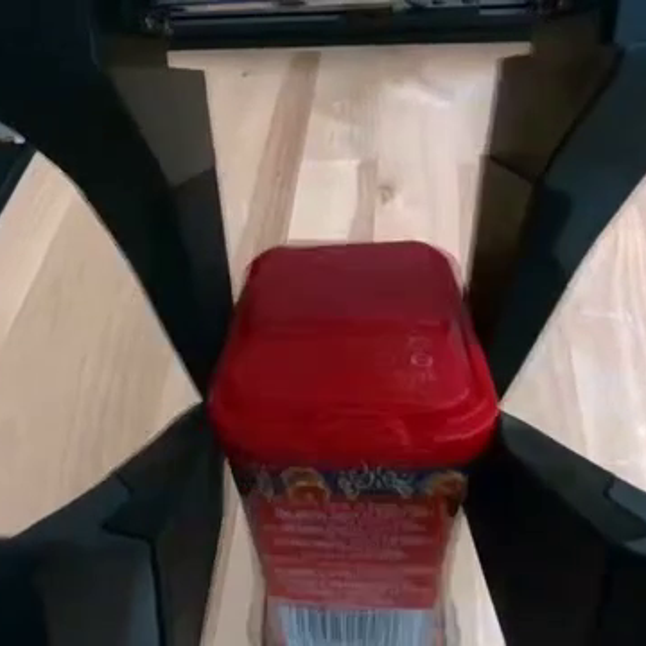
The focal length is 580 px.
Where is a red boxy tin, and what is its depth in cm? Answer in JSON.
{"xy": [354, 395], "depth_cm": 9.0}
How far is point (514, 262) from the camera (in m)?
0.098
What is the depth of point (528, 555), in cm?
7.7
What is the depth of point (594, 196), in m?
0.091
